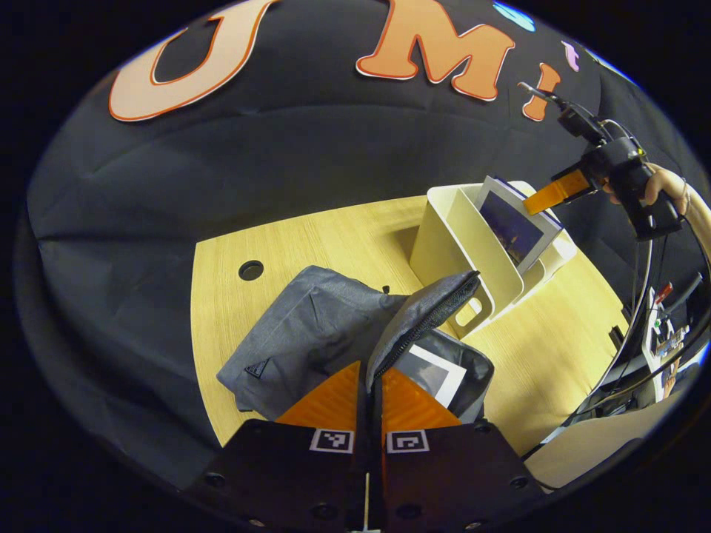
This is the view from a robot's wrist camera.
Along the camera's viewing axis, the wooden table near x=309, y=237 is 574 millimetres out.
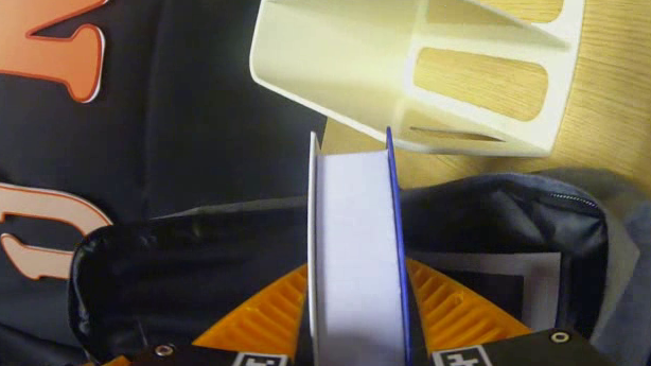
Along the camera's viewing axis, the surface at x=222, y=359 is 80 millimetres out.
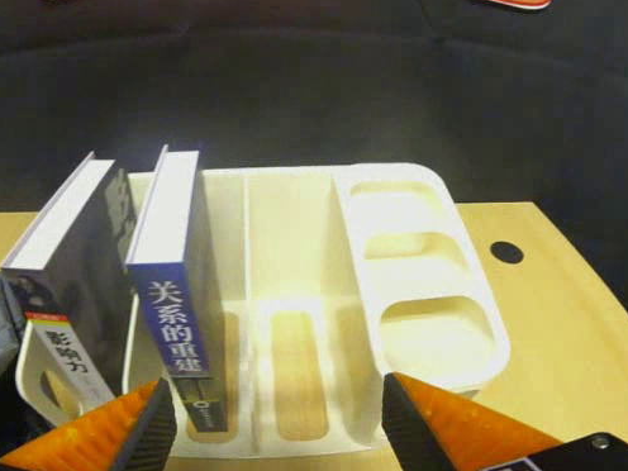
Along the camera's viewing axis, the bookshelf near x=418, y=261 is 332 millimetres out.
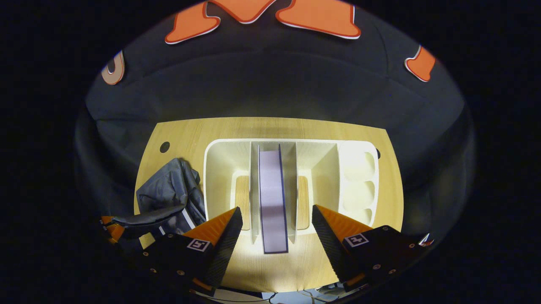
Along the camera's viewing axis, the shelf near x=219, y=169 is 303 millimetres out.
